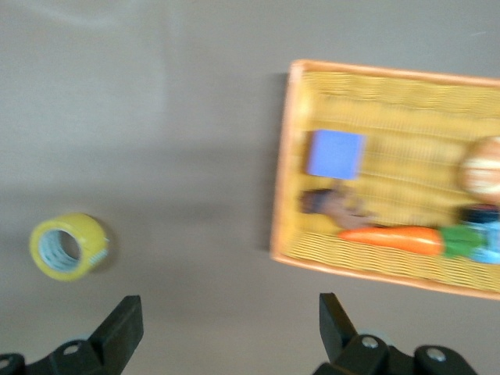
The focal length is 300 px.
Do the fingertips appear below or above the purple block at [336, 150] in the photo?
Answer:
Below.
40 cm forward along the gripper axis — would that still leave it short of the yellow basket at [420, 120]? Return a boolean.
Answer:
False
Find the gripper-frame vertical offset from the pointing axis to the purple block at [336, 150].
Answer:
8.2 cm up.
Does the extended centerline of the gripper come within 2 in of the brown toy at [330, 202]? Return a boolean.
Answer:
False
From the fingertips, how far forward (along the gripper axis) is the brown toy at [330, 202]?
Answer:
28.5 cm.
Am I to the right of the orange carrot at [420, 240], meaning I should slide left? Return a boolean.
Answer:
False
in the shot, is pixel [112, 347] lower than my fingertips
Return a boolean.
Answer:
True.
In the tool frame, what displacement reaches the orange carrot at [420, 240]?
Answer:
26.1 cm to the right, 4.8 cm down, 27.1 cm forward.
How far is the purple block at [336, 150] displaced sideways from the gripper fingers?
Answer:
12.5 cm to the right.
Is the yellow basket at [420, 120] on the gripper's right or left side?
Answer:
Right.
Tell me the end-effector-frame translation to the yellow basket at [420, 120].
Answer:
26.1 cm to the right, 12.6 cm up, 29.0 cm forward.
